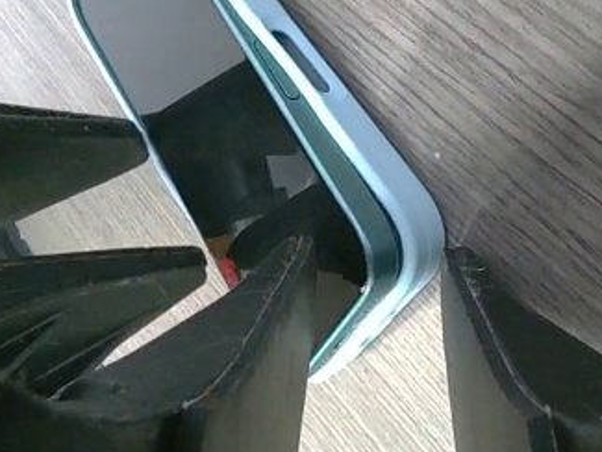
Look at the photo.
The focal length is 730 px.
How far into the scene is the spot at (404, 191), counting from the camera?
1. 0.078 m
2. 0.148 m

2

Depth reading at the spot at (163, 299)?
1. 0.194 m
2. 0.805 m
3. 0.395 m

1

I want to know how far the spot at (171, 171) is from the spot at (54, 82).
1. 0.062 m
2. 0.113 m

2

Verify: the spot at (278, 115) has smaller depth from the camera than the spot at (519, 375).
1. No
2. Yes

1

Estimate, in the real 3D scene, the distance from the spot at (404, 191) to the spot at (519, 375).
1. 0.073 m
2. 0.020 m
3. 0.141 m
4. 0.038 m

1

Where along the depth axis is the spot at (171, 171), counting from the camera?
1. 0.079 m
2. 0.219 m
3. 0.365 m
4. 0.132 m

2

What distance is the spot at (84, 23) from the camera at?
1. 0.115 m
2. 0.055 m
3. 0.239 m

3

